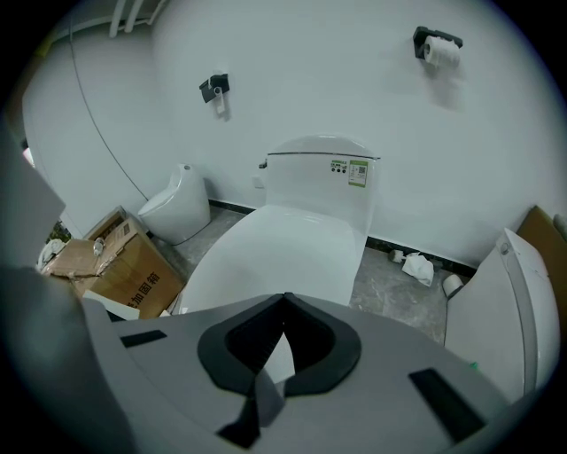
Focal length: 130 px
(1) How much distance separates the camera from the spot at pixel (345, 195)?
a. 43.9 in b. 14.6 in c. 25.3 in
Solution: b. 14.6 in
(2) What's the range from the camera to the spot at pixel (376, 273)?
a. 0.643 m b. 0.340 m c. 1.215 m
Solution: a. 0.643 m
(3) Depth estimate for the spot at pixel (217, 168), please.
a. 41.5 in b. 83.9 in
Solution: a. 41.5 in
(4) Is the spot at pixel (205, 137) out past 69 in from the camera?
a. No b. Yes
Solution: a. No
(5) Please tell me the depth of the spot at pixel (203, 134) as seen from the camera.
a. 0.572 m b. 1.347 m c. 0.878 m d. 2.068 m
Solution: c. 0.878 m
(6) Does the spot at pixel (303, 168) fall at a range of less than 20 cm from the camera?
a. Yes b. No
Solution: b. No
